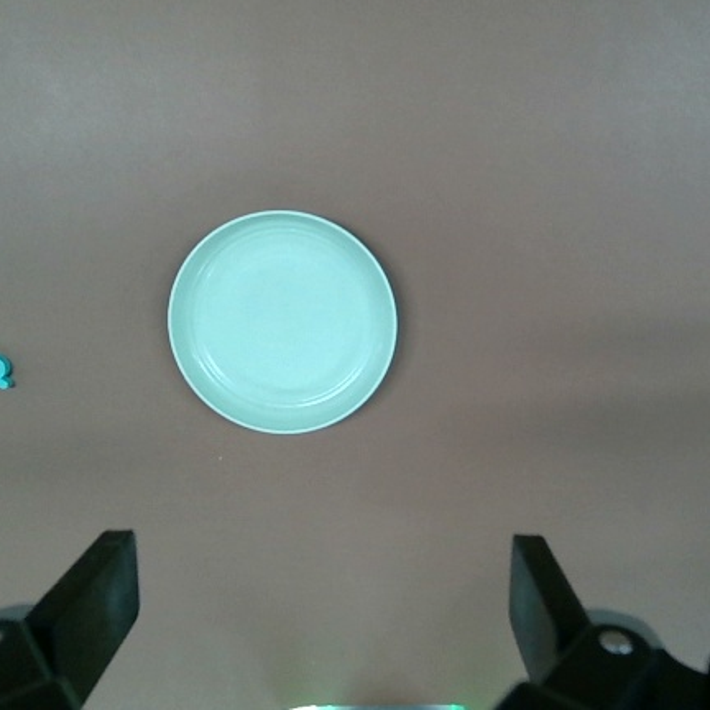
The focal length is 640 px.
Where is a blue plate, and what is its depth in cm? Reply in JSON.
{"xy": [281, 311], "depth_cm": 57.3}
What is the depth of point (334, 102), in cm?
53.9
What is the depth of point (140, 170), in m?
0.55
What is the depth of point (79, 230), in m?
0.57
